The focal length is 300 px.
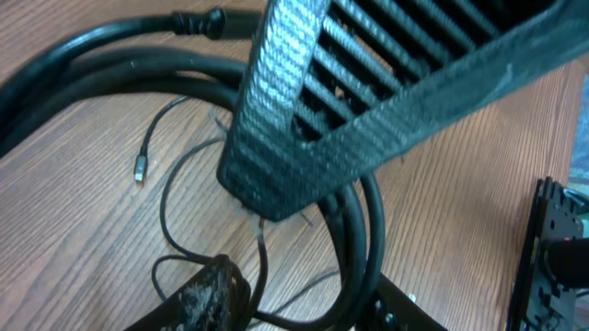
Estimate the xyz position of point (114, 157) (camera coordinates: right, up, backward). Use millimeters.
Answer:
(-199, 9, -327)

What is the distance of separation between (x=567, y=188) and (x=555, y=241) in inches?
5.10

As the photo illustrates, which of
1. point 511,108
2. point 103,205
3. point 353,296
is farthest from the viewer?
point 511,108

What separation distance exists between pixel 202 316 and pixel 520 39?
0.270 feet

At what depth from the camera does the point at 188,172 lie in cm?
34.4

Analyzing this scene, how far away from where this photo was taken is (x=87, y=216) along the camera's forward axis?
300 mm

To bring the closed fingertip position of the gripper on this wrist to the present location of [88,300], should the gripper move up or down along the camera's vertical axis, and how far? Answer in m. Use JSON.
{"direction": "down", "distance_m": 0.091}

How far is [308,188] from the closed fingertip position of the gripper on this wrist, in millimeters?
51

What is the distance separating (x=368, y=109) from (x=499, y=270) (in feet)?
1.592

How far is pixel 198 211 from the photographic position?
1.089ft

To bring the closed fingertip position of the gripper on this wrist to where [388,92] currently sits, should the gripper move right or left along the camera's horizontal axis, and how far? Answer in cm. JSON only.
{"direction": "right", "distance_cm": 1.8}

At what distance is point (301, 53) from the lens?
2.01 inches

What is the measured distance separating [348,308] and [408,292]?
0.337 meters

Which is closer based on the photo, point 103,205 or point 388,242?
point 103,205

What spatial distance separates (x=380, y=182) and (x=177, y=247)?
270mm

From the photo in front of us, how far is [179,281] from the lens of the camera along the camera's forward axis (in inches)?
11.90

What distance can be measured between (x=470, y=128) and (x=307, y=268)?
37.5 cm

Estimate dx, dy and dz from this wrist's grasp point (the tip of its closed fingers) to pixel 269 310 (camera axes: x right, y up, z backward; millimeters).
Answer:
(-27, -120, -222)

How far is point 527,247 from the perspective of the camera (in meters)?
0.440

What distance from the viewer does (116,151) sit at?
0.330 metres

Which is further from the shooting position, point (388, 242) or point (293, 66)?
point (388, 242)

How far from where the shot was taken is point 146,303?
288mm

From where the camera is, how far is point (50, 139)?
315 millimetres

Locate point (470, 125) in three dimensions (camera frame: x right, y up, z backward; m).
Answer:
(0.300, 0.070, -0.509)

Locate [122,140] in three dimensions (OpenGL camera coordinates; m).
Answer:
(-0.195, 0.029, -0.336)

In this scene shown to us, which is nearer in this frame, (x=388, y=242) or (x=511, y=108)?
(x=388, y=242)

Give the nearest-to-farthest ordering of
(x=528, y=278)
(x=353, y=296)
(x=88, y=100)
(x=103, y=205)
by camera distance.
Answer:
(x=353, y=296)
(x=103, y=205)
(x=88, y=100)
(x=528, y=278)
